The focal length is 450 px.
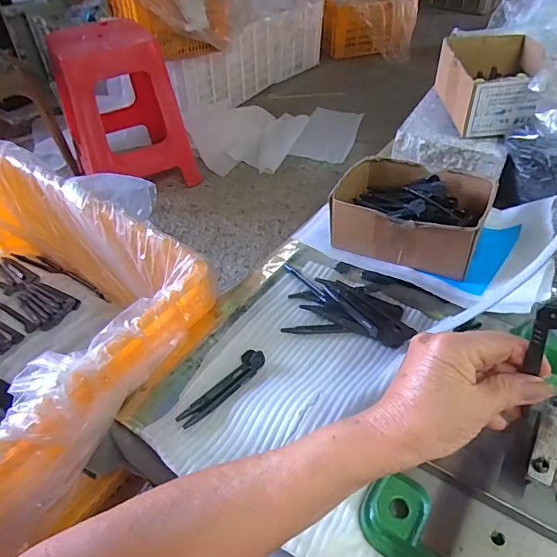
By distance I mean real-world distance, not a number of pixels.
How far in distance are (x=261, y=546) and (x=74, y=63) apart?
1.16m

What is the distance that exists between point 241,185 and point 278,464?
1321 millimetres

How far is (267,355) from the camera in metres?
0.44

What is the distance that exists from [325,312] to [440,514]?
21.0 cm

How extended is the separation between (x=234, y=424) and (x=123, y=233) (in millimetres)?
272

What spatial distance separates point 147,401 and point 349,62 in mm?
2196

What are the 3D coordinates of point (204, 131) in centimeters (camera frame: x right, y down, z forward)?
(-26.5, -52.3, 160.9)

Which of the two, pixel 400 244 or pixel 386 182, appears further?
pixel 386 182

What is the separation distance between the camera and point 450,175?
1.779 feet

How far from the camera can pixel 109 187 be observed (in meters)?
0.69

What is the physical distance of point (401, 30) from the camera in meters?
2.10

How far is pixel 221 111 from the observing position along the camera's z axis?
164.9 cm

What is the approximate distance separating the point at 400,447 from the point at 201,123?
1536 millimetres

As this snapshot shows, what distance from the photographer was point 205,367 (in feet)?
1.41

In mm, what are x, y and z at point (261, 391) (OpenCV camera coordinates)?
(-15, 103, 412)

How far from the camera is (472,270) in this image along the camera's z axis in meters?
0.50

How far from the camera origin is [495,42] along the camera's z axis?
0.61 meters

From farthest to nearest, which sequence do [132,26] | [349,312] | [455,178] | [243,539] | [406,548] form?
1. [132,26]
2. [455,178]
3. [349,312]
4. [406,548]
5. [243,539]

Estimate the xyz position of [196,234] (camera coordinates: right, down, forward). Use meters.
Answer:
(-0.248, -0.132, 1.364)

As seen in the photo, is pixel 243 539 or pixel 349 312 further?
pixel 349 312

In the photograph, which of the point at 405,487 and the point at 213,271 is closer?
the point at 405,487

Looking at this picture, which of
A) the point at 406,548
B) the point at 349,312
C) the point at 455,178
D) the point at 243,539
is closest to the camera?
the point at 243,539

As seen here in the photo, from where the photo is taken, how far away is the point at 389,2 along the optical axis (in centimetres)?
204.3
